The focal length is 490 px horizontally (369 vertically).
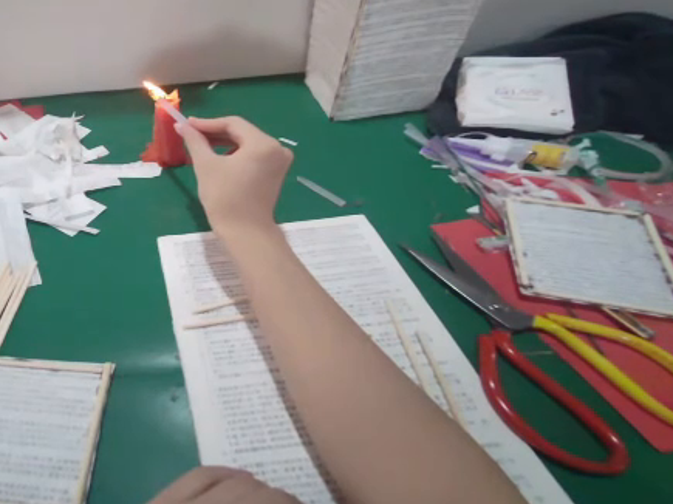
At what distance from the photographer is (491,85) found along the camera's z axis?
0.57 metres

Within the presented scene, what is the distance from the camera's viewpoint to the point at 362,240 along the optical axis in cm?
46.2

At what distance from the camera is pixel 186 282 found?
1.292ft

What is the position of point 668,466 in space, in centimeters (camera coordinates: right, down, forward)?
(16.5, 14.8, 39.4)

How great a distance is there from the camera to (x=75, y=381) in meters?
0.32

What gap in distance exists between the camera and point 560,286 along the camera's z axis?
457 mm

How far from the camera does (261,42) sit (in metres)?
0.55

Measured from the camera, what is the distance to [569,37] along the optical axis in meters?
0.65

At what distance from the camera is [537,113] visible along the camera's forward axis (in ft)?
1.86

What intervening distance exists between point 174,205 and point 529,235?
298mm

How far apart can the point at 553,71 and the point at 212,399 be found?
1.758 ft

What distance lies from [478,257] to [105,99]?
46.3cm

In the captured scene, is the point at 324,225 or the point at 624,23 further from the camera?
the point at 624,23

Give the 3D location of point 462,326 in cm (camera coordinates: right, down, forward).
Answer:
(7.9, 6.5, 42.3)

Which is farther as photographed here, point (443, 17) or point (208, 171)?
point (443, 17)

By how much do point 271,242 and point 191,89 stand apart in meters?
0.39

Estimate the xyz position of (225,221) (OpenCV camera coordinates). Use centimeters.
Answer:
(-7.1, -2.5, 32.9)

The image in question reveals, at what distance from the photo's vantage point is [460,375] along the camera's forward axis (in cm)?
39.8

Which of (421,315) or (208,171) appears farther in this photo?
(421,315)

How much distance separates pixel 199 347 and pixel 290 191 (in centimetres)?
21.5

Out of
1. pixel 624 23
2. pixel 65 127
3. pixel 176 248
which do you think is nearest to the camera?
pixel 176 248

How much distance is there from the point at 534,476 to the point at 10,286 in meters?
0.37

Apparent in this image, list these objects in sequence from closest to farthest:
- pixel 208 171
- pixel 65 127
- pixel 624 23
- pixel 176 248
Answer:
pixel 208 171 → pixel 176 248 → pixel 65 127 → pixel 624 23
